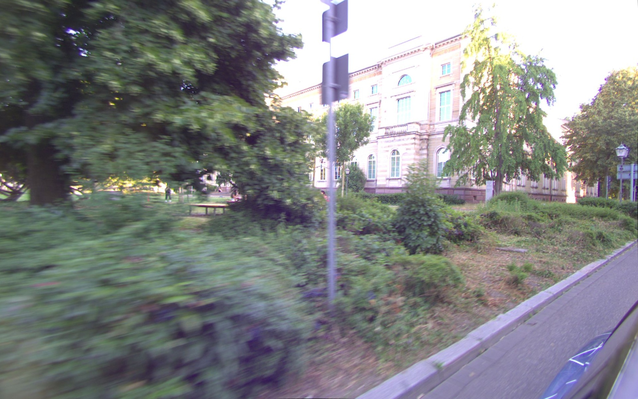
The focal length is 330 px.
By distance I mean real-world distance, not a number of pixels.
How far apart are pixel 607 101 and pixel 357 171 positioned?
2623 centimetres

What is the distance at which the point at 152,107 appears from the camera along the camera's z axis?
4.46 metres

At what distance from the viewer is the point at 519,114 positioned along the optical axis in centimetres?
2603

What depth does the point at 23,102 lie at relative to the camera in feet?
17.4

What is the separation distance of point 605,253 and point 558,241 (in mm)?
1040

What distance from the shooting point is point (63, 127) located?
430 centimetres

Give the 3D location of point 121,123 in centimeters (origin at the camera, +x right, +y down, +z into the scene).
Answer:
(-266, -95, 453)

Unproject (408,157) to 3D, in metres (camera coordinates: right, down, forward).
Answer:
(10.89, -4.22, 38.32)

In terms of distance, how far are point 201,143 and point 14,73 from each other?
7.96 feet

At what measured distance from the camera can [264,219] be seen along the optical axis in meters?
6.27

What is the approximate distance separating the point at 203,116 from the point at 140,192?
137 centimetres

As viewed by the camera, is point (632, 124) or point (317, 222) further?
point (632, 124)

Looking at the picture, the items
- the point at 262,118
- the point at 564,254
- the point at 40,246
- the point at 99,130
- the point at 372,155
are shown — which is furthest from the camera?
the point at 372,155

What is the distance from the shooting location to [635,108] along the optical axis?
30.4m

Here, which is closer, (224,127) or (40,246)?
(40,246)

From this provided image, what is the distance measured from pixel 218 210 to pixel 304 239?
1.63 meters

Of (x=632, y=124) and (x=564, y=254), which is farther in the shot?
(x=632, y=124)

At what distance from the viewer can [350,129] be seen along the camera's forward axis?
22094mm

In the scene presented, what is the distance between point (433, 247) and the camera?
23.2 ft

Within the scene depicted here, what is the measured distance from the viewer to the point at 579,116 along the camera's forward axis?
3040cm

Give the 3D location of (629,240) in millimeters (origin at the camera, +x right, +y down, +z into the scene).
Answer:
(10615, 1464, 11114)

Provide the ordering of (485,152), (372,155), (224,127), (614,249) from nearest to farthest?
(224,127), (614,249), (485,152), (372,155)

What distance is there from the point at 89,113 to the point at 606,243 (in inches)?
508
